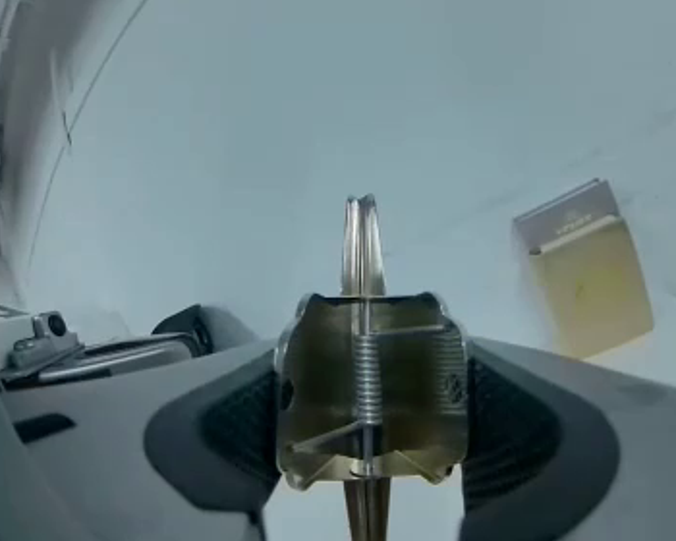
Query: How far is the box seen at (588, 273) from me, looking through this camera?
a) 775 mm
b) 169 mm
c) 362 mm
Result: c)
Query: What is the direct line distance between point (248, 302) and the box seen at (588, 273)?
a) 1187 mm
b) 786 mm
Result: b)
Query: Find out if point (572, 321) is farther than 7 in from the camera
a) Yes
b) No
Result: a)
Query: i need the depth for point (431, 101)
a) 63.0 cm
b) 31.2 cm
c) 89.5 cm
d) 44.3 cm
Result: d)
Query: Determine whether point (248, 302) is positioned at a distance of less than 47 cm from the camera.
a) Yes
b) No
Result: b)
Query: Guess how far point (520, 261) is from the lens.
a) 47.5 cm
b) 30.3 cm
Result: a)
